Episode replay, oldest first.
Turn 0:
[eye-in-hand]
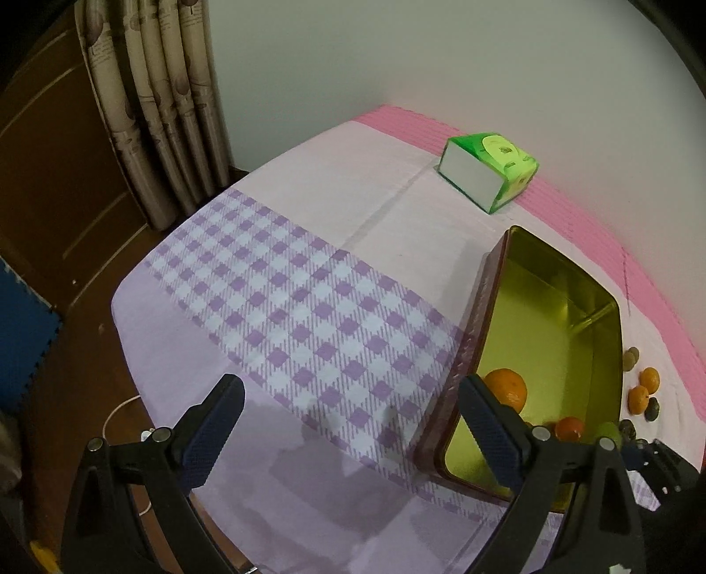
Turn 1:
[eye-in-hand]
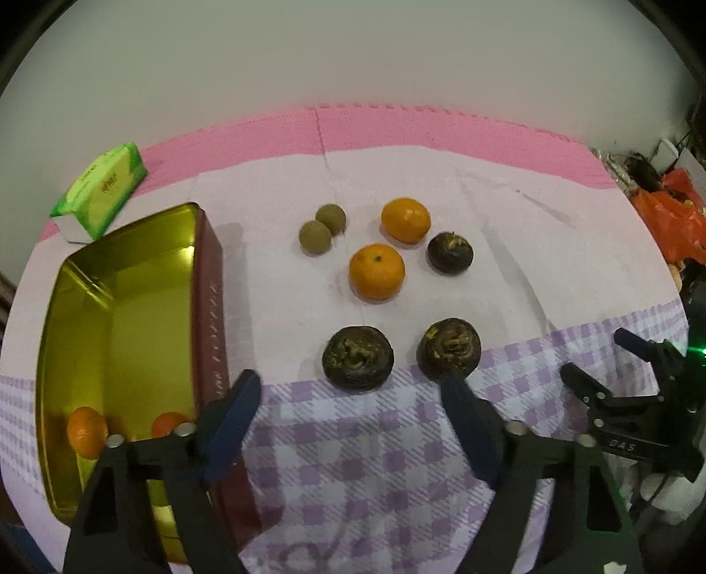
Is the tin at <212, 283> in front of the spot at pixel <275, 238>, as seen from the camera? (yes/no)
yes
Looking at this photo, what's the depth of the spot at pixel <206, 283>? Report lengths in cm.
Around 15.4 cm.
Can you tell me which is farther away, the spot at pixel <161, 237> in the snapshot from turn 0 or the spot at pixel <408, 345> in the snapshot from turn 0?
My answer is the spot at pixel <161, 237> in the snapshot from turn 0.
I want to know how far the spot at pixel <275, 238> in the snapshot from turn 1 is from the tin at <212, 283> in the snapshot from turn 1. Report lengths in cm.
Best guess: 6.7 cm.
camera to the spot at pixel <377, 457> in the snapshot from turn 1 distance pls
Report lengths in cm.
13.9 cm or so.
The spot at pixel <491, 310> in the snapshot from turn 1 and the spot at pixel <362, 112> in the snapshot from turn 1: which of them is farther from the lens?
The spot at pixel <362, 112> in the snapshot from turn 1 is more distant.
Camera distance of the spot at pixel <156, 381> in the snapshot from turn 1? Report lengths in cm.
Its depth is about 15.1 cm.
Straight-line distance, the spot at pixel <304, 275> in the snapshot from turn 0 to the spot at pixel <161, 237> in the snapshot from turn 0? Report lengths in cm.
Approximately 107.5 cm.
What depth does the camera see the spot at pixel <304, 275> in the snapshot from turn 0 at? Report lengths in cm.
I'd say 23.5 cm.
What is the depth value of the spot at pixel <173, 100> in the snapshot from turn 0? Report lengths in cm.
55.3 cm from the camera.
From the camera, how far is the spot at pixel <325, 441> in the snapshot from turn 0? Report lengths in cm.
17.1 cm or so.
